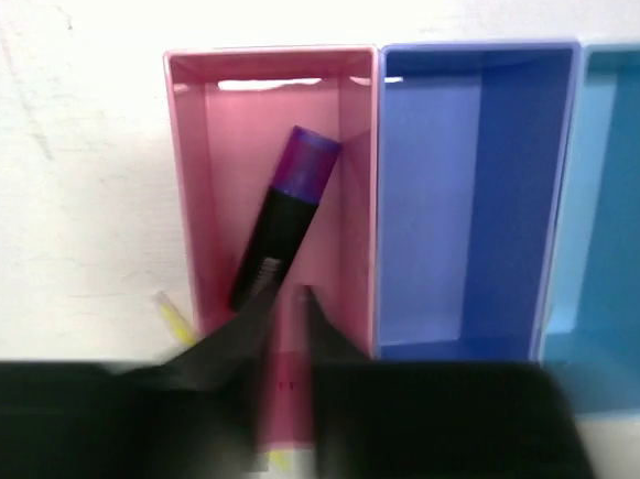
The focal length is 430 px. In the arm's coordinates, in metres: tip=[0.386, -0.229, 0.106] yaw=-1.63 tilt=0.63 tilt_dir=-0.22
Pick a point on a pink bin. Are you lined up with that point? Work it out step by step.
Pink bin: pixel (238, 100)
Where the gripper would land if lowered vertically: (276, 238)
Offset right in the picture ≈ -0.016 m
Offset up in the picture ≈ 0.069 m
Picture right, in the arm's axes = (cos(yaw), sin(yaw)) = (cos(-1.63), sin(-1.63)) = (-0.059, -0.998)
Picture up, in the arm's axes = (-sin(yaw), cos(yaw)) = (0.998, -0.059)
Move = offset right × picture right + offset up × picture up = -0.016 × (-0.059, -0.998) + 0.069 × (0.998, -0.059) = (0.070, 0.012) m
Target = tip + move = (0.386, -0.229) + (0.070, 0.012) = (0.456, -0.217) m
Length of the move = √(0.070² + 0.012²) = 0.071 m
Lined up (within 0.02 m)? 0.071 ≥ 0.02, so no
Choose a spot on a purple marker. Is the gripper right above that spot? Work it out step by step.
Purple marker: pixel (308, 155)
Where the gripper would land if lowered vertically: (276, 238)
Offset right in the picture ≈ 0.017 m
Offset up in the picture ≈ 0.042 m
Picture right, in the arm's axes = (cos(yaw), sin(yaw)) = (cos(-1.63), sin(-1.63)) = (-0.059, -0.998)
Picture up, in the arm's axes = (-sin(yaw), cos(yaw)) = (0.998, -0.059)
Move = offset right × picture right + offset up × picture up = 0.017 × (-0.059, -0.998) + 0.042 × (0.998, -0.059) = (0.041, -0.019) m
Target = tip + move = (0.386, -0.229) + (0.041, -0.019) = (0.427, -0.248) m
Length of the move = √(0.041² + (-0.019)²) = 0.045 m
Lined up (within 0.02 m)? 0.045 ≥ 0.02, so no
